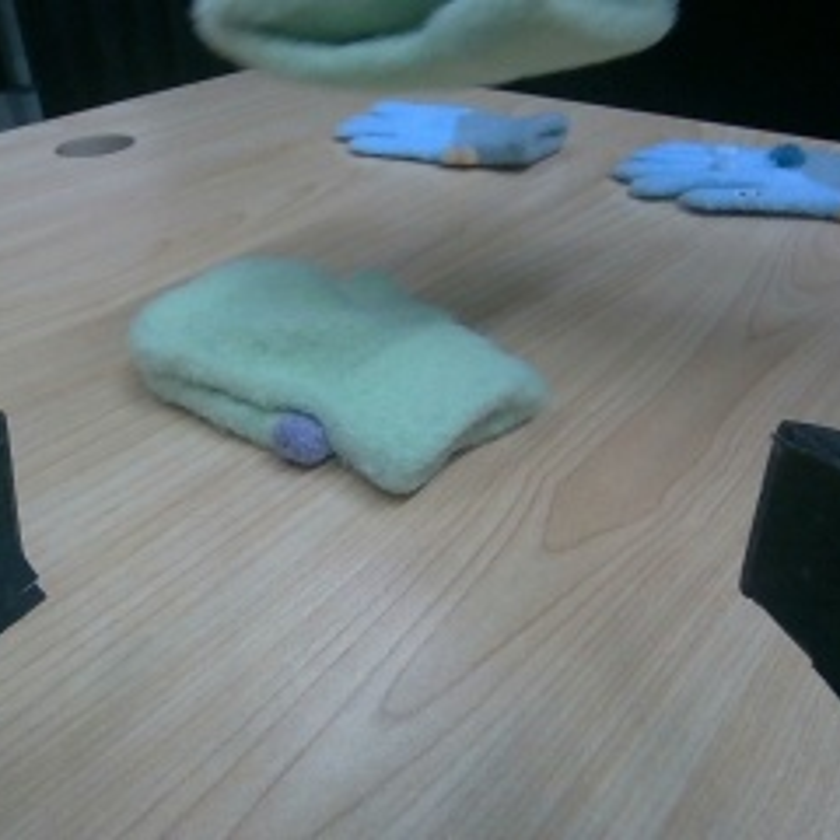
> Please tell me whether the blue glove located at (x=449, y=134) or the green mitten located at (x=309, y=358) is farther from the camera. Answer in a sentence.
For the blue glove located at (x=449, y=134) versus the green mitten located at (x=309, y=358), the deeper object is the blue glove.
